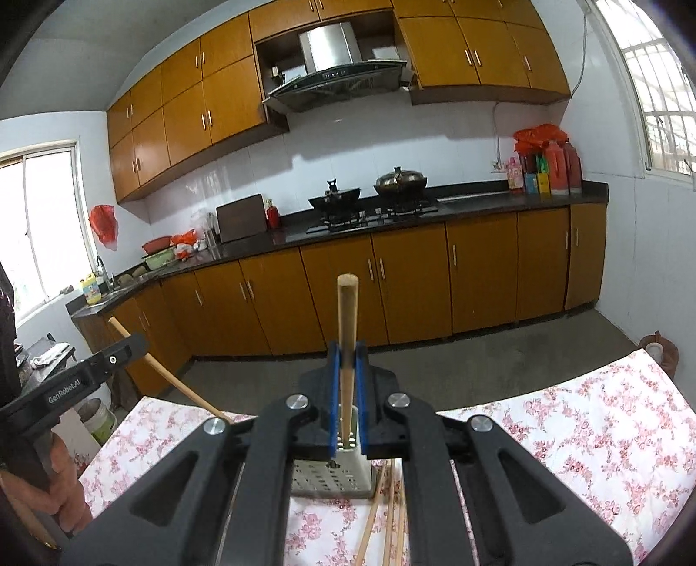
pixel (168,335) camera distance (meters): 1.58
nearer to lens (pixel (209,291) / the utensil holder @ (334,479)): utensil holder @ (334,479)
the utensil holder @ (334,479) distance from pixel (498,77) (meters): 1.84
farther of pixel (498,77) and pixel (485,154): pixel (485,154)
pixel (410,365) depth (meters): 1.38
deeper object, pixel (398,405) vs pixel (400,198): pixel (400,198)
